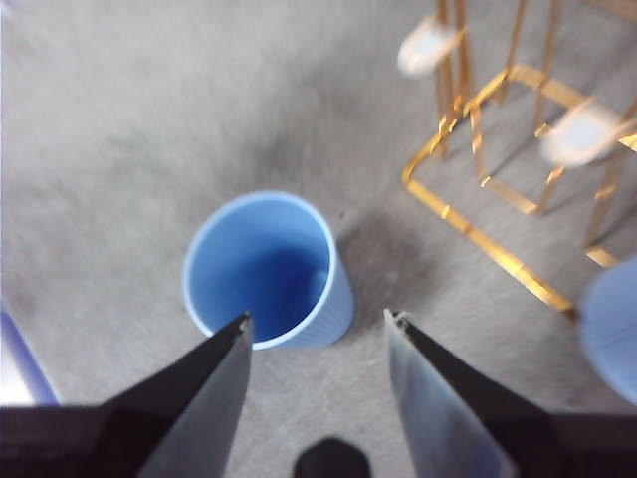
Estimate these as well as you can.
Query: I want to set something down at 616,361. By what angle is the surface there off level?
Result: About 51 deg
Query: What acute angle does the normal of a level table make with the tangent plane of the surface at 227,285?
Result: About 10 deg
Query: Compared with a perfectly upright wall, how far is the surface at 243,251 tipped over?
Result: About 8 deg
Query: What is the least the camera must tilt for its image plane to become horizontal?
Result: About 26 deg
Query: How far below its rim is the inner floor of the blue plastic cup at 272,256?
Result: About 10.3cm
